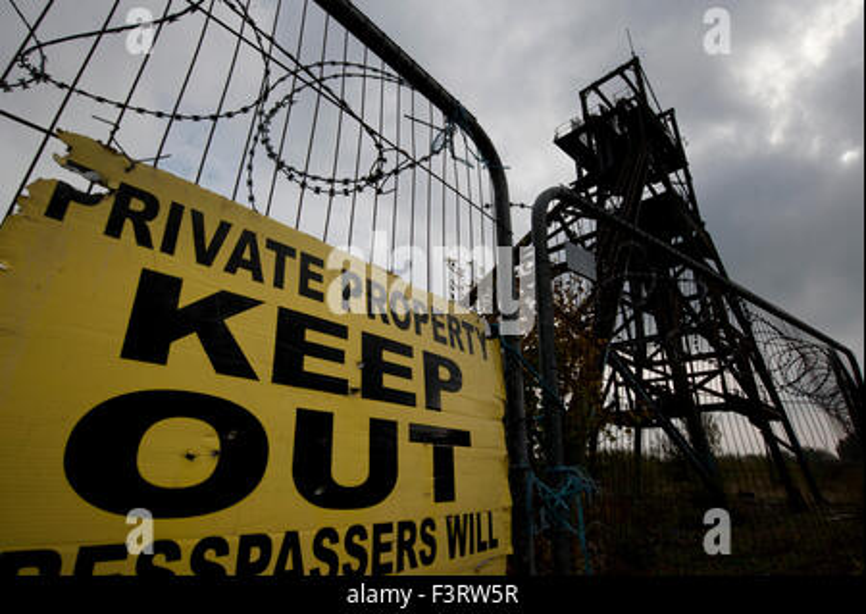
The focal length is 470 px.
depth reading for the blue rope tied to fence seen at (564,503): 1.38 meters.
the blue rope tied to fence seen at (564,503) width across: 0.16 meters.
